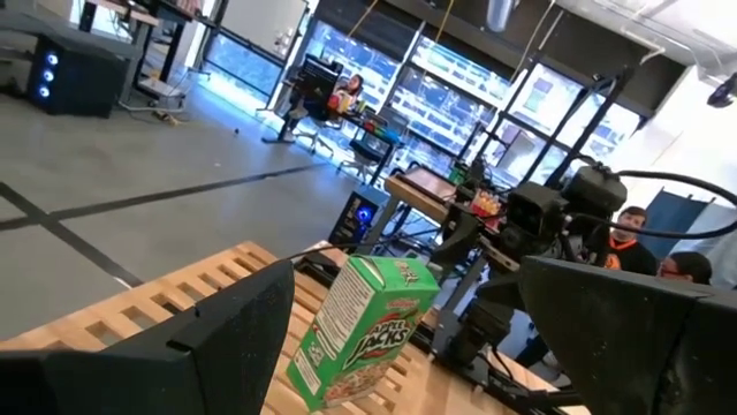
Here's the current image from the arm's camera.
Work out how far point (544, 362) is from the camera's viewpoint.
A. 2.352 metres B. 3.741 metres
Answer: A
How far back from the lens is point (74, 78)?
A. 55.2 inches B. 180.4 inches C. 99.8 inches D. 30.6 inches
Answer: C
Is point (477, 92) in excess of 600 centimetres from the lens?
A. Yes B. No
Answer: B
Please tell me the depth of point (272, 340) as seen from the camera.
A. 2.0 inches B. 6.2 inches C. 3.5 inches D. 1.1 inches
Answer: C
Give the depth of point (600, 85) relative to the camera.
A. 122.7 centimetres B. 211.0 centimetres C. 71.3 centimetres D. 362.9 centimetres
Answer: B
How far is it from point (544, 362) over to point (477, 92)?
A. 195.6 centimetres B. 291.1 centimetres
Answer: B
